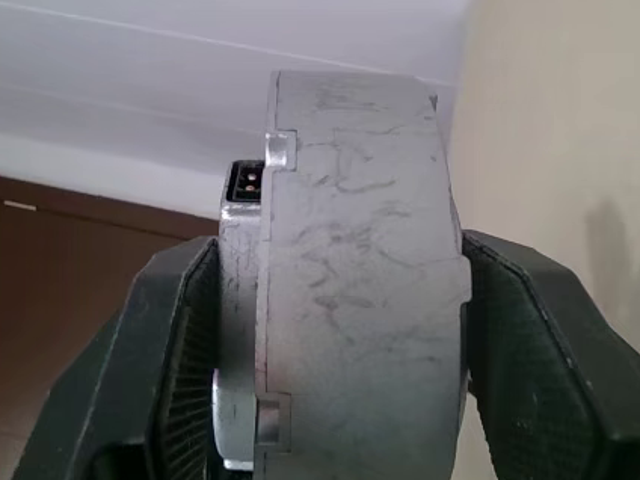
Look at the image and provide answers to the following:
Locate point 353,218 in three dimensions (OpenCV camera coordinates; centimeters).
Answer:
(0.5, -0.3, 8.5)

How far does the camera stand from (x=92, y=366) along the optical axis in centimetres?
6.6

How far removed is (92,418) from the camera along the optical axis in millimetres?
61

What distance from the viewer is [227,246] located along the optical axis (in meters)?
0.090

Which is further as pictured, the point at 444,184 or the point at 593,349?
the point at 444,184

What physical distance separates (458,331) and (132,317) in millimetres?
42

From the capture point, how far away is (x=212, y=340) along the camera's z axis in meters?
0.084

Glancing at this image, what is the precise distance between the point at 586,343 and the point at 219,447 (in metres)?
0.057

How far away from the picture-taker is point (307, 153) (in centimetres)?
9.1

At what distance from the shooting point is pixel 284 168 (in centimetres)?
8.9

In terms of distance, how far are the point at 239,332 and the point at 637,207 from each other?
24.6 centimetres

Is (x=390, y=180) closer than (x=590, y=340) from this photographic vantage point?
No

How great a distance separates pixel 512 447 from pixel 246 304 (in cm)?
4.0

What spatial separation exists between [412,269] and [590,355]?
2.5cm

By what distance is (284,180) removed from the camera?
0.286 ft

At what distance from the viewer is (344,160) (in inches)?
3.56

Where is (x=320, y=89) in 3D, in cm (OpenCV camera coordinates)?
(0.0, -2.7, 10.4)

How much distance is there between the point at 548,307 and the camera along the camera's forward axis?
7.2 centimetres

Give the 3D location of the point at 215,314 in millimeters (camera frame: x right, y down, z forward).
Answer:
(-15, 11, 87)
